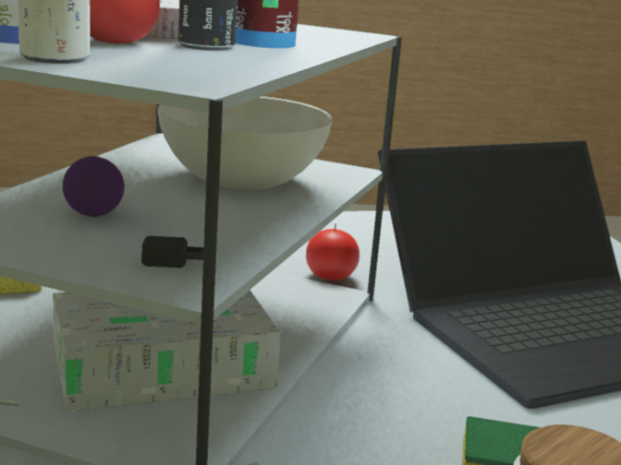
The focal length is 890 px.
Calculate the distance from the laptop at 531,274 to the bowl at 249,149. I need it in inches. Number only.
18.4
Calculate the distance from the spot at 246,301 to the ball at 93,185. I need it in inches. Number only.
8.2
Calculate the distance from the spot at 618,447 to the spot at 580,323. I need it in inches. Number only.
20.8
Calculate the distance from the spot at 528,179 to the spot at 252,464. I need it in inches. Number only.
26.8
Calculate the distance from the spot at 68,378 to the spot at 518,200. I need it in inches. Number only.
25.7
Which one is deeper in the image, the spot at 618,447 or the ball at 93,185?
ball at 93,185
